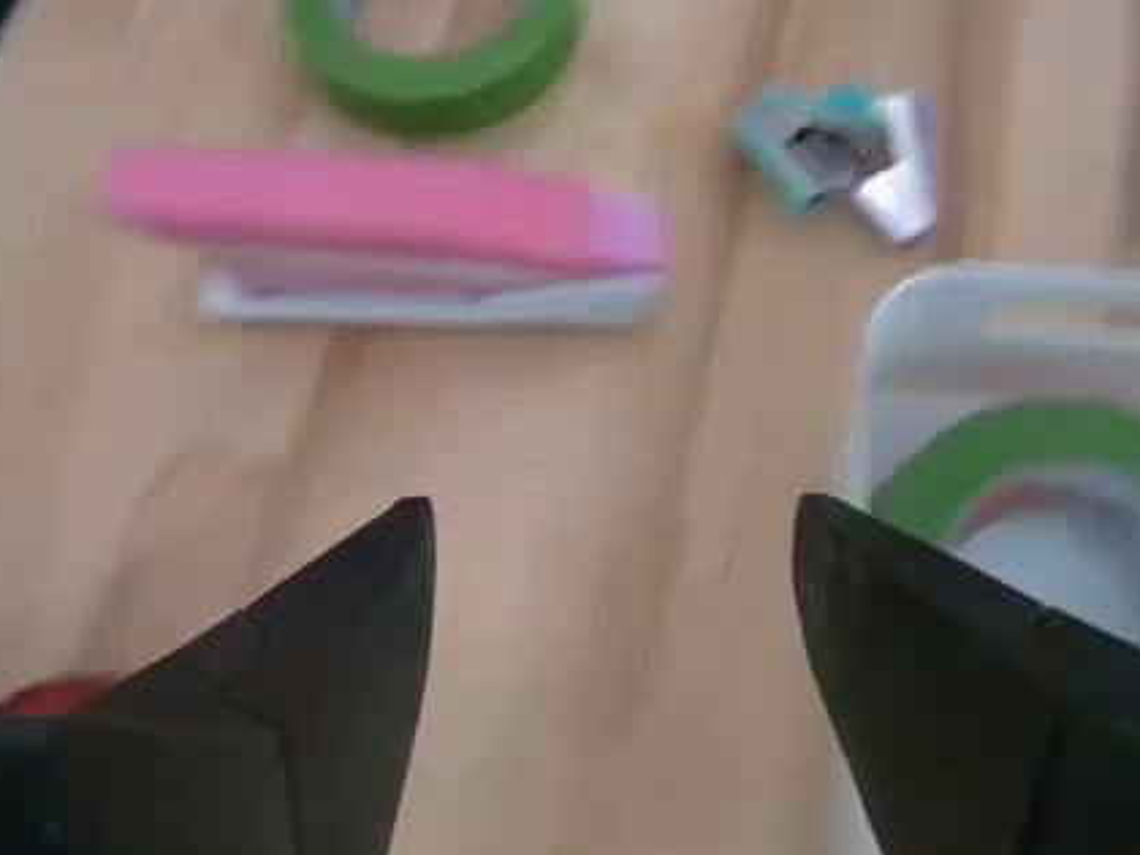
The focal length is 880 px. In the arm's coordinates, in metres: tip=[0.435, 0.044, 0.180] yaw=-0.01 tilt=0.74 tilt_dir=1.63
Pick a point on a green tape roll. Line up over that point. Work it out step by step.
Green tape roll: at (1013, 441)
Where the gripper would land: (607, 658)
Offset right in the image ~ 0.113 m
Offset up in the image ~ 0.053 m
Image right, in the arm's axes = (cos(yaw), sin(yaw)) = (cos(-0.01), sin(-0.01)) = (1.000, -0.010)
Image up, in the arm's axes = (-sin(yaw), cos(yaw)) = (0.010, 1.000)
Move = offset right * image right + offset up * image up = 0.113 * (1.000, -0.010) + 0.053 * (0.010, 1.000) = (0.114, 0.052) m
Goal = tip + move = (0.435, 0.044) + (0.114, 0.052) = (0.549, 0.096) m
Distance to move = sqrt(0.114**2 + 0.052**2) = 0.125 m
Already lined up (within 0.02 m)? 0.125 >= 0.02, so no
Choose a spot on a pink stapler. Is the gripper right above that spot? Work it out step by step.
Pink stapler: at (403, 240)
Where the gripper would land: (607, 658)
Offset right in the image ~ -0.060 m
Offset up in the image ~ 0.117 m
Image right, in the arm's axes = (cos(yaw), sin(yaw)) = (cos(-0.01), sin(-0.01)) = (1.000, -0.010)
Image up, in the arm's axes = (-sin(yaw), cos(yaw)) = (0.010, 1.000)
Move = offset right * image right + offset up * image up = -0.060 * (1.000, -0.010) + 0.117 * (0.010, 1.000) = (-0.059, 0.118) m
Goal = tip + move = (0.435, 0.044) + (-0.059, 0.118) = (0.376, 0.162) m
Distance to move = sqrt((-0.059)**2 + 0.118**2) = 0.132 m
Lined up (within 0.02 m)? 0.132 >= 0.02, so no
